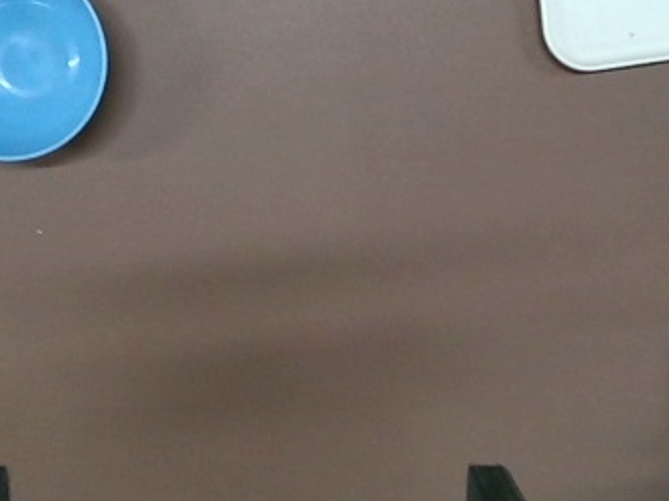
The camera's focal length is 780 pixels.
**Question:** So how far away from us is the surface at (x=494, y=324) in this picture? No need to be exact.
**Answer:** 597 mm.

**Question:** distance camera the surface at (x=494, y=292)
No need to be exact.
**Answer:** 593 mm.

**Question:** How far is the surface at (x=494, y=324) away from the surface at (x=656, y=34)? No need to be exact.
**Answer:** 242 mm.

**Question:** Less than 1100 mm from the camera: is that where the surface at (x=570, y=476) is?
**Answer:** Yes.

